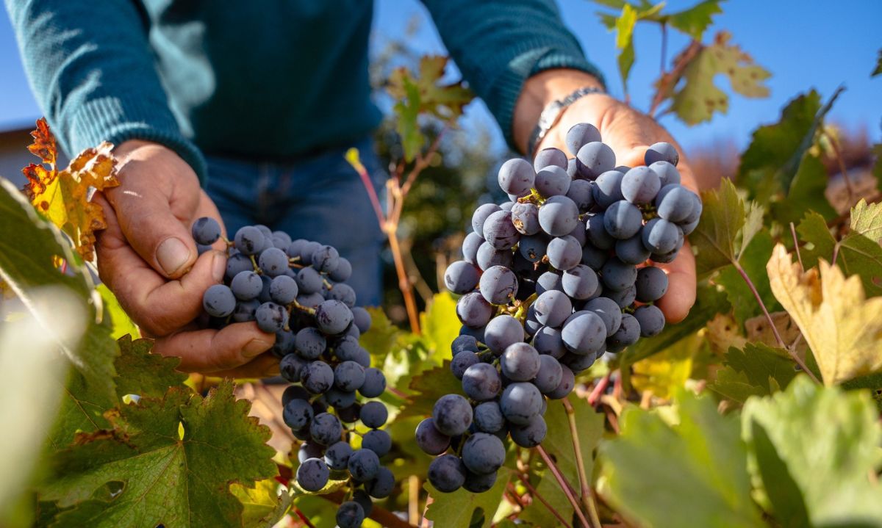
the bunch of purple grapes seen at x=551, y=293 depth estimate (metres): 0.310
